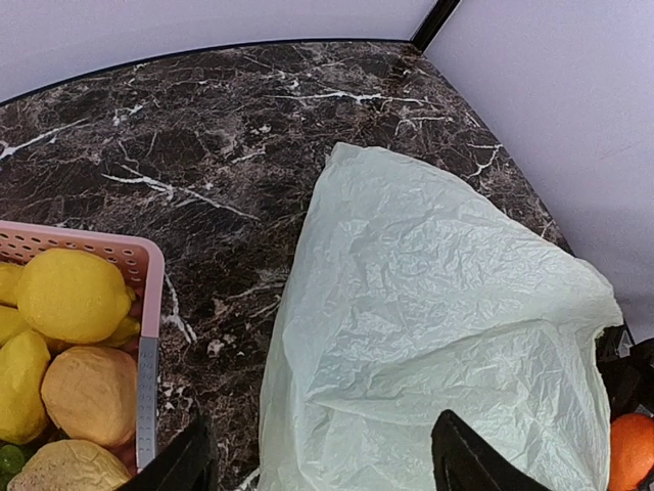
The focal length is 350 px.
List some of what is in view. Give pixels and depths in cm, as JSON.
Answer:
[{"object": "brown oval fruit", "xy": [91, 394], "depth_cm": 16.8}]

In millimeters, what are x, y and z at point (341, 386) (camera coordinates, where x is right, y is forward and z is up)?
(17, 238, -100)

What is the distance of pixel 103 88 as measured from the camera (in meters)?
0.347

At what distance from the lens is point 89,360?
7.14 inches

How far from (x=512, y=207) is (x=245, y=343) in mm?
465

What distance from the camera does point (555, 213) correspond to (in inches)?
23.80

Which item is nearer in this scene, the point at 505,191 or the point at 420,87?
the point at 505,191

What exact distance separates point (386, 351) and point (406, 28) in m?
0.695

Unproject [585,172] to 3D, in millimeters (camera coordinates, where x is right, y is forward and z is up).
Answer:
(510, 526, 142)

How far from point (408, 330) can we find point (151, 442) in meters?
0.206

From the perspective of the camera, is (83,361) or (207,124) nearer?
(83,361)

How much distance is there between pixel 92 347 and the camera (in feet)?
0.650

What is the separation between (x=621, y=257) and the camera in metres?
0.509

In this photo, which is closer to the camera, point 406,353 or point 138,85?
point 406,353

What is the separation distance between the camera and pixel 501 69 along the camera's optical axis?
0.592 meters

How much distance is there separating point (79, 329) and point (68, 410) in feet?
0.170

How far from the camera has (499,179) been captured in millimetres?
535

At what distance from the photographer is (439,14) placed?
0.628m
